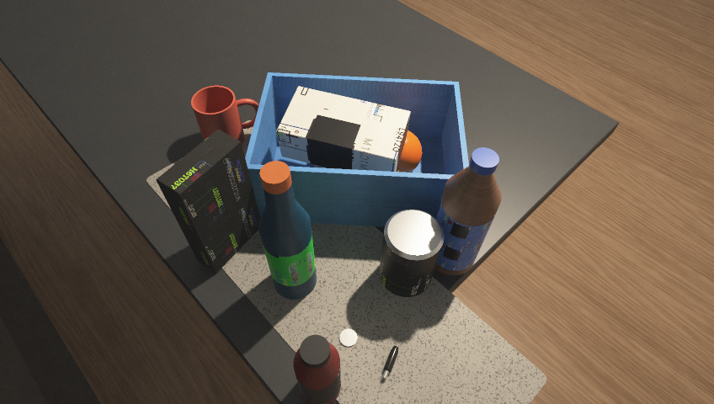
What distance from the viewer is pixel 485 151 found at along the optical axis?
1.690 ft

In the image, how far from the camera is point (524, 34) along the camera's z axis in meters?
2.37

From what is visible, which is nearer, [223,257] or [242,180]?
[242,180]

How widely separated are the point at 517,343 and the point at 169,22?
127.5 cm

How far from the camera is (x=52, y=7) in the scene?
104.3cm

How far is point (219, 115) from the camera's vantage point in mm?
723

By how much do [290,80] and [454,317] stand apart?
1.421ft

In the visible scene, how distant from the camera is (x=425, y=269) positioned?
1.886 ft

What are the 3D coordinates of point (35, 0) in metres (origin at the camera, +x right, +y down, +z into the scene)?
(-0.733, -0.460, 1.059)

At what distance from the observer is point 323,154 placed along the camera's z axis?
2.139 feet

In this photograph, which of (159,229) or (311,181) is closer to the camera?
(311,181)

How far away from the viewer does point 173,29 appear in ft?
3.29

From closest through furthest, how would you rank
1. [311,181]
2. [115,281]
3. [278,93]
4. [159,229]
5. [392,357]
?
[392,357] → [311,181] → [159,229] → [278,93] → [115,281]

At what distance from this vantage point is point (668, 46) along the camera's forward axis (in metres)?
2.33

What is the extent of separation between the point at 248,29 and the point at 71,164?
1192 mm

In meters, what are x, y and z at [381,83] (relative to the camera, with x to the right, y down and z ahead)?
(0.039, -0.185, 0.727)

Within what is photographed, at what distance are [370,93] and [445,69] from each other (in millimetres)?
267
